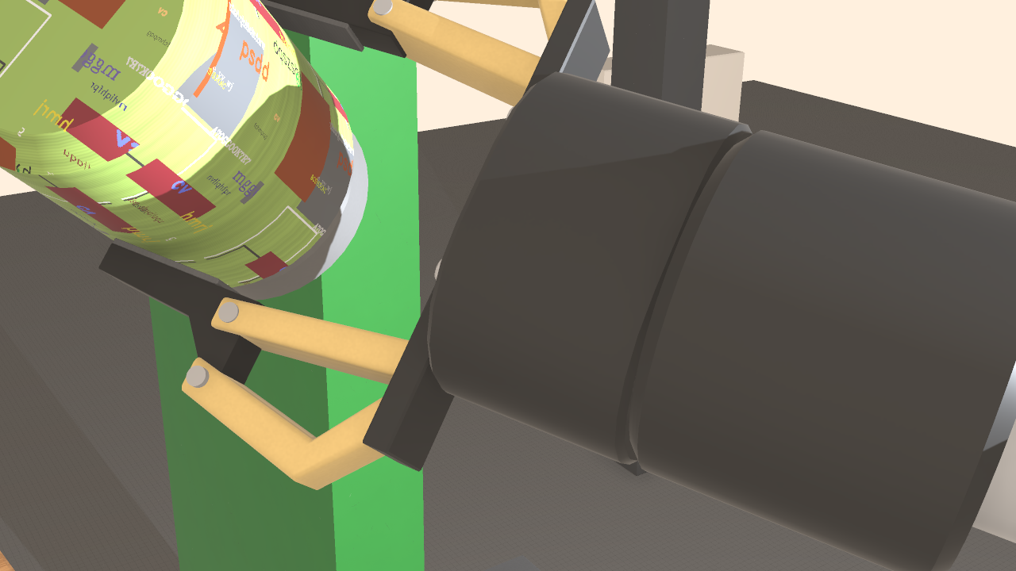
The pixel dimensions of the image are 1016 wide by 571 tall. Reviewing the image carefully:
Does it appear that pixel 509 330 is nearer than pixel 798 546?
Yes

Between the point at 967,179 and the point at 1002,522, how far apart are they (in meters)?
4.720

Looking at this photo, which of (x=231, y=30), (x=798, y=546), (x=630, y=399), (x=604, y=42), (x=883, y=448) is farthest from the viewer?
(x=798, y=546)

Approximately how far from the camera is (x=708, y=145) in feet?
0.700

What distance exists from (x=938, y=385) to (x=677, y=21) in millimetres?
2021

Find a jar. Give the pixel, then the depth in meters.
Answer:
[182,134], 0.229 meters

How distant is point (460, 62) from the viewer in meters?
0.256

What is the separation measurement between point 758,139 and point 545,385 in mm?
60

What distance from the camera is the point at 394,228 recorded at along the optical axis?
1125 millimetres

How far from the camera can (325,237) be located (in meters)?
0.296

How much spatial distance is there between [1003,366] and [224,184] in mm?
159

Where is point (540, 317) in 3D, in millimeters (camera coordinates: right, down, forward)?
(6, 6, 209)

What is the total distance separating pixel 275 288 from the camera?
301mm

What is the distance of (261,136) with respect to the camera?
0.817 ft

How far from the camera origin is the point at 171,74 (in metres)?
0.222

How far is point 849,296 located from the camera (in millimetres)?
188

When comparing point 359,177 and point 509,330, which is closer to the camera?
point 509,330

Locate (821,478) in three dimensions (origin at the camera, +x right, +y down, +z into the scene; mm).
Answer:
(53, 33, 193)
